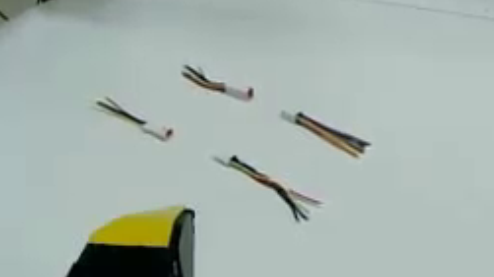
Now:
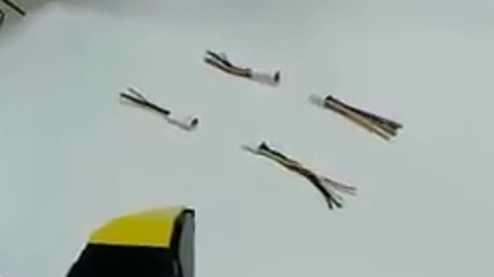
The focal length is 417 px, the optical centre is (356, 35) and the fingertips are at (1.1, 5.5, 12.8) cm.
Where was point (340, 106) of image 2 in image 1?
[310, 123]
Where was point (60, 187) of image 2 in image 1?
[38, 192]
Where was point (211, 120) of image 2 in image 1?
[185, 132]
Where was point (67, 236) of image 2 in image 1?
[48, 247]
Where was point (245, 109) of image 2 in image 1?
[218, 122]
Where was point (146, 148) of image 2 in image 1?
[121, 157]
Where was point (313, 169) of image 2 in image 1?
[282, 183]
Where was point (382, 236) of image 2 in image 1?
[349, 249]
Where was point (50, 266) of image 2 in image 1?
[29, 275]
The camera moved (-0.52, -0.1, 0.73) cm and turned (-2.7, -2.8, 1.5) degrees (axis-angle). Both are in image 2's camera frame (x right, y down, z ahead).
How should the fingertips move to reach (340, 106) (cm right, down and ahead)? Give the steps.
In image 1: (310, 123)
Lens distortion: small
With the camera's turn undone = (310, 123) rotated by (2.7, 2.8, -1.5) degrees = (333, 103)
Parallax in x = 333 - 340 = -7 px, too small to triangulate
Estimated depth ≈ 34.1 cm
Right of the camera = (x - centre x) · depth / focal length = (340 - 356) · 34.1 / 417 = -1.3 cm
Down from the camera = (y - centre y) · depth / focal length = (106 - 35) · 34.1 / 417 = 5.8 cm
Offset = (right, down, depth) - fingertips = (-1.3, 5.8, 34.1) - (1.1, 5.5, 12.8) = (-2.4, 0.3, 21.3) cm
Would the fingertips close on that exact spot? no
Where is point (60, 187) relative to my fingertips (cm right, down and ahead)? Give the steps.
In image 1: (38, 192)
Lens distortion: too large to triangulate
Estimated depth ≈ 23.7 cm
Right of the camera ≈ -22.1 cm
Down from the camera ≈ 11.3 cm
Offset = (right, down, depth) - fingertips = (-22.1, 11.3, 23.7) - (1.1, 5.5, 12.8) = (-23.2, 5.8, 10.9) cm
Would the fingertips close on that exact spot? no
